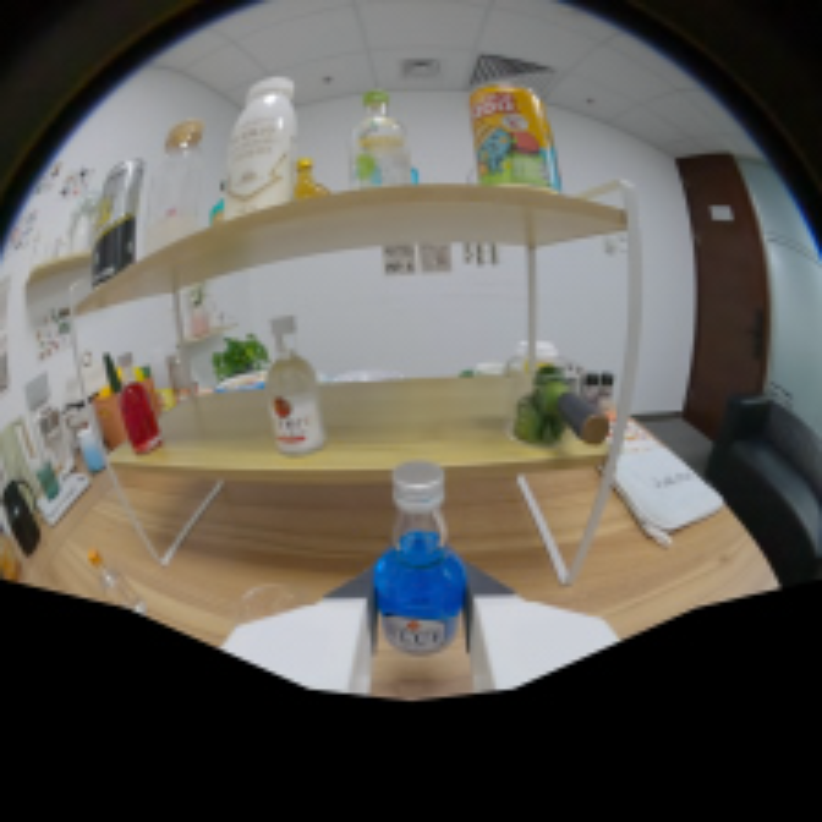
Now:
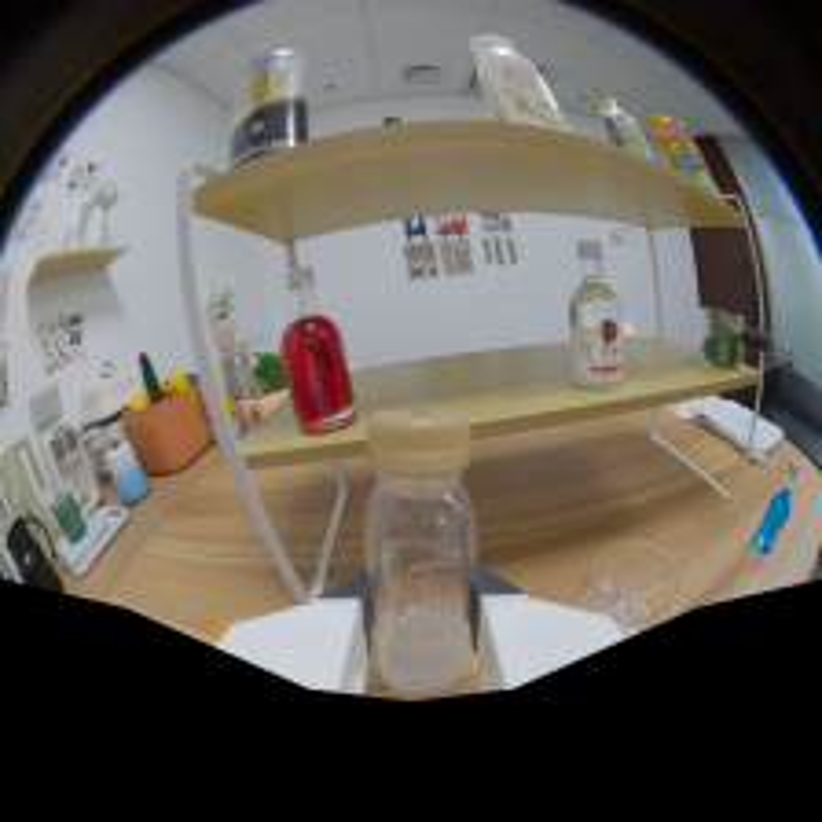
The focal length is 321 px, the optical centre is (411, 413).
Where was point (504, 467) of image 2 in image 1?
[343, 486]
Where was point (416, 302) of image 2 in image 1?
[391, 297]
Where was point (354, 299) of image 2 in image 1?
[331, 289]
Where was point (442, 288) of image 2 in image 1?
[418, 284]
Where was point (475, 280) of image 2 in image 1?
[452, 278]
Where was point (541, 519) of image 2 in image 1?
[334, 541]
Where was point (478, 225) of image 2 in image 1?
hidden
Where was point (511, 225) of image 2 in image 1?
hidden
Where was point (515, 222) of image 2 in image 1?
hidden
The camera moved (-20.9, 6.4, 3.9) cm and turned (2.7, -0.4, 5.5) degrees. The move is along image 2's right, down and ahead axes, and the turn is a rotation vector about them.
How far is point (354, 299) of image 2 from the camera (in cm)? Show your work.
In image 1: (331, 289)
Lens distortion: too large to triangulate
Depth: about 188.7 cm
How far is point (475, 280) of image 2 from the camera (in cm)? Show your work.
In image 1: (452, 278)
Lens distortion: too large to triangulate
Depth: about 185.7 cm
